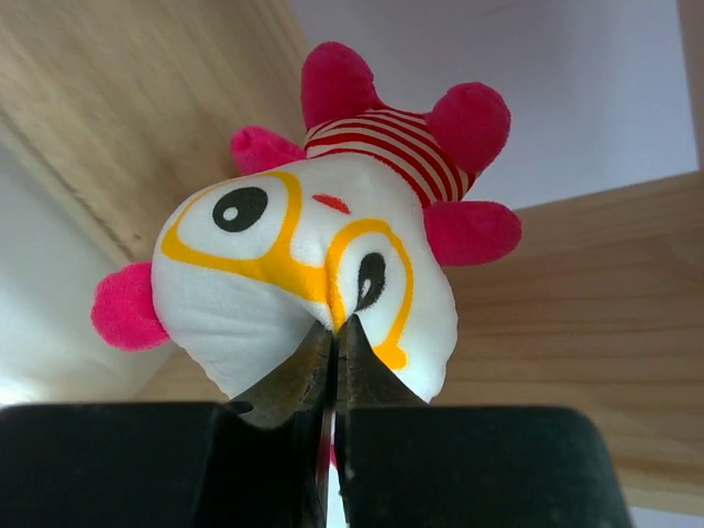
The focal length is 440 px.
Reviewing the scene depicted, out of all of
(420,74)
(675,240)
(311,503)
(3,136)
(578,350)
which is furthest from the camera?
(420,74)

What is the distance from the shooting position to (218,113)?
225 millimetres

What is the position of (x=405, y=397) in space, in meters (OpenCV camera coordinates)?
(0.009, 0.024, 0.079)

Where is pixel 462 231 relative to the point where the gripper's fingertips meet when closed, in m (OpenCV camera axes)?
(0.045, -0.032, 0.012)

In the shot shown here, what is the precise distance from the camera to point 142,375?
385mm

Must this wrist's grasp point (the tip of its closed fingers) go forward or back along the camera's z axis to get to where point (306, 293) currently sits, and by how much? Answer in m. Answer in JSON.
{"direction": "back", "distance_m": 0.021}

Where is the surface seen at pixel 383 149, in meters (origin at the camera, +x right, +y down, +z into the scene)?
(0.012, -0.049, 0.179)

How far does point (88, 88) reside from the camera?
0.172 m

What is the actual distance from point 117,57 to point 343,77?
0.098 m

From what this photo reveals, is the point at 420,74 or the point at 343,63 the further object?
the point at 420,74

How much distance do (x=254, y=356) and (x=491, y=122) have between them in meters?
0.140

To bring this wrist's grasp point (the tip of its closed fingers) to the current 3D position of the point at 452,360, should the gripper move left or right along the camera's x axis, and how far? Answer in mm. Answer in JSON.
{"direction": "right", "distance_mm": 57}

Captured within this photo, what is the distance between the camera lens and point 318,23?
0.327 meters

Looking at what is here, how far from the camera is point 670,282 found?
0.200m

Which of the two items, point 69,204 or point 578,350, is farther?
point 578,350

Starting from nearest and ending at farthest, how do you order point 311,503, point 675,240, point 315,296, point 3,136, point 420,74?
1. point 311,503
2. point 315,296
3. point 3,136
4. point 675,240
5. point 420,74

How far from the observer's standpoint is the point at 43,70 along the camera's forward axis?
0.160 meters

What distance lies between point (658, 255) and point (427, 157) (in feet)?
0.432

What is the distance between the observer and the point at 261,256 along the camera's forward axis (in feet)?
0.427

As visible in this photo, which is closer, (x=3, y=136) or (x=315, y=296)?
(x=315, y=296)

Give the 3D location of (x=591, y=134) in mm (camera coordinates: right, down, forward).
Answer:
(191, -107, 346)

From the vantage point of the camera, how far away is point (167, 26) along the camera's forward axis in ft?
0.681

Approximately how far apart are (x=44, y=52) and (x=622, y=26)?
1.087 feet

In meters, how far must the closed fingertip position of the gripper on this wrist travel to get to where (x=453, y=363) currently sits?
0.100

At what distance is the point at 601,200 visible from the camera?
0.900 ft

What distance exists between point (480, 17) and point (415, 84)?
2.66 inches
